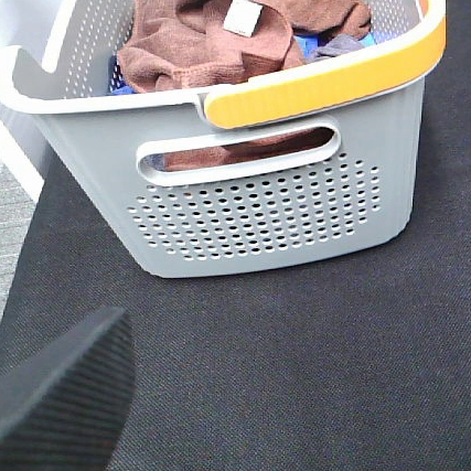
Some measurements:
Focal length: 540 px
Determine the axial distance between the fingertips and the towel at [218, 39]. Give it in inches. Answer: 15.7in forward.
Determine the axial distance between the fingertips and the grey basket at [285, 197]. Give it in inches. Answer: 9.4in forward.
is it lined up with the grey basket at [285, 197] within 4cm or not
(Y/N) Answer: N
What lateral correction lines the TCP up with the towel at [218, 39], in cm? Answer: Something like 6.9cm left.
